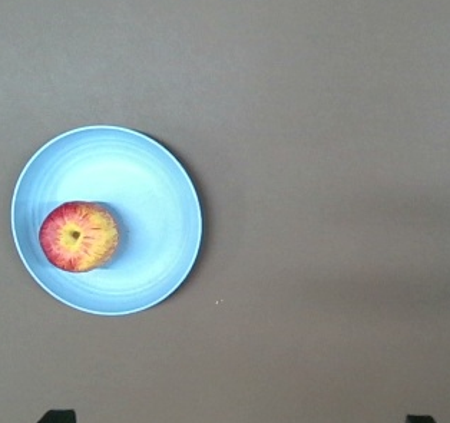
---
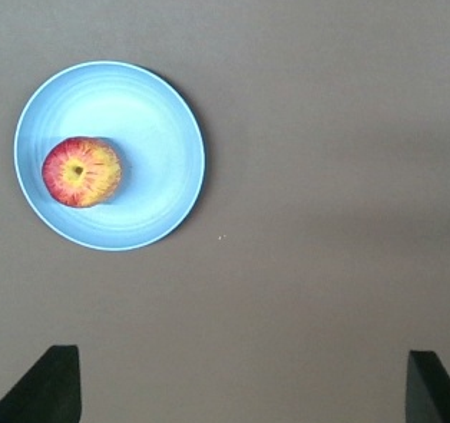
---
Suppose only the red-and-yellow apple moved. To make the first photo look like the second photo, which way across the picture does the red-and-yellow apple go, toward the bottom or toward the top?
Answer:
Toward the top
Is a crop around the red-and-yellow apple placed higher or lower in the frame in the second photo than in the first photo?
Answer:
Higher
